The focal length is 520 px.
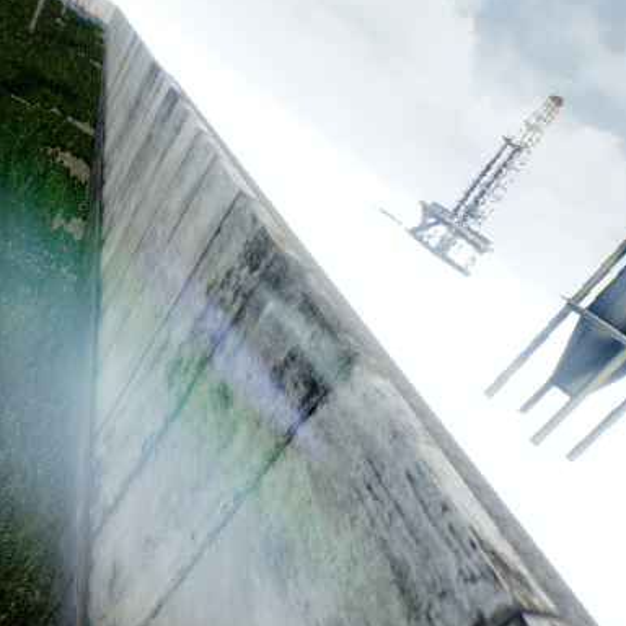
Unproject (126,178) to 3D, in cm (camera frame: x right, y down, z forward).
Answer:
(-345, -243, 966)

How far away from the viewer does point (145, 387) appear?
439 centimetres

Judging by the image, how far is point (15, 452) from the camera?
16.7ft

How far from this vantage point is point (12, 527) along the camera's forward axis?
163 inches

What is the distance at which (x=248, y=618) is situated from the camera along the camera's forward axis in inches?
84.7

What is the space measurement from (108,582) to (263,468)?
190 centimetres

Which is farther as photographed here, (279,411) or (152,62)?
(152,62)

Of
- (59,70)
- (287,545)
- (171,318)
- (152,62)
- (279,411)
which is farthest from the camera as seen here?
(59,70)

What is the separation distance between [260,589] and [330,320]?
1.29 metres

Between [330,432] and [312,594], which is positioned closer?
[312,594]

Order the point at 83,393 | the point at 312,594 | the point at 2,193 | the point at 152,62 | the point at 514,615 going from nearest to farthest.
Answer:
the point at 514,615, the point at 312,594, the point at 83,393, the point at 2,193, the point at 152,62

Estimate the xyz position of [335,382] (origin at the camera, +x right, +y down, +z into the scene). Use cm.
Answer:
(9, 32, 234)

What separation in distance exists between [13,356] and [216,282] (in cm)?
382

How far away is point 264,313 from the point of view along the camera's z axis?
3.15 meters

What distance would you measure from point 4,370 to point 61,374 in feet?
2.12

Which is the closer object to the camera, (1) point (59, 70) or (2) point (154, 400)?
(2) point (154, 400)

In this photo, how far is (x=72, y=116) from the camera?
67.1 feet

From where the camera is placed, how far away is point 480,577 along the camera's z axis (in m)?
1.45

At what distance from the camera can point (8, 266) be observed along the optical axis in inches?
318

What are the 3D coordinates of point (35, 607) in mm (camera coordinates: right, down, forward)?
(-2238, 2371, 3888)

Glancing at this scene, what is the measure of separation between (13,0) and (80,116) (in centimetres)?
2893

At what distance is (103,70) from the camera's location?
33.4 m

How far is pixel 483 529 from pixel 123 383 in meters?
4.12
